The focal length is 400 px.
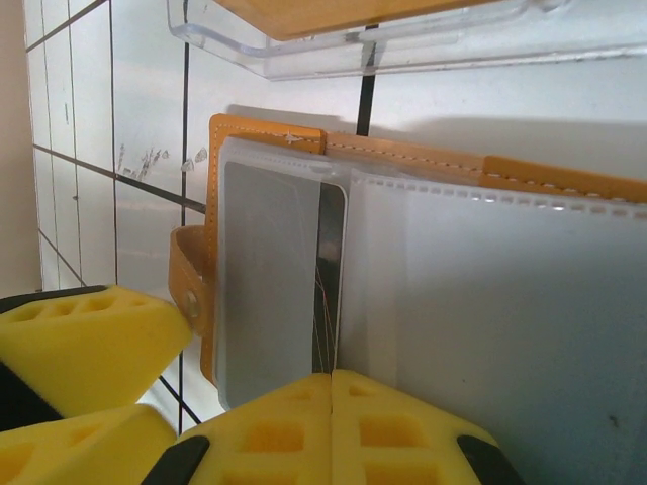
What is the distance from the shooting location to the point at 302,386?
82 mm

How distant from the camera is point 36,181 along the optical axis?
0.462 meters

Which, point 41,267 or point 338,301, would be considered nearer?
point 338,301

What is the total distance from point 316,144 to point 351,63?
0.021 metres

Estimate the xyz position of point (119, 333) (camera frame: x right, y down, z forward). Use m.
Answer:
(-0.068, 0.029, 0.132)

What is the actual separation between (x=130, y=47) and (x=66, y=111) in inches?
6.39

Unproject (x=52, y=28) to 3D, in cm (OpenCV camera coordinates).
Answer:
(-22.8, -18.3, 33.2)

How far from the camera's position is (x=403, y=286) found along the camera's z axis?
0.075 metres

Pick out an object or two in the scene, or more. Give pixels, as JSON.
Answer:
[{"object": "clear pocket sleeves", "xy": [485, 303]}]

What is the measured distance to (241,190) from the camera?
112 mm

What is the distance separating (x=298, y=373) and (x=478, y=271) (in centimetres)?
5.5

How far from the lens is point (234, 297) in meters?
0.121

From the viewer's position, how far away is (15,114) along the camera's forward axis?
46.2 centimetres

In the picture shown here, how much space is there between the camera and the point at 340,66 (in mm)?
98

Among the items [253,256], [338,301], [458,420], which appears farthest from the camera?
[253,256]

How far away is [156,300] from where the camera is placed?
136 mm

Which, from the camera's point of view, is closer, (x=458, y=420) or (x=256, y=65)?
(x=458, y=420)

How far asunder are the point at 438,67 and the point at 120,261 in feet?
0.759
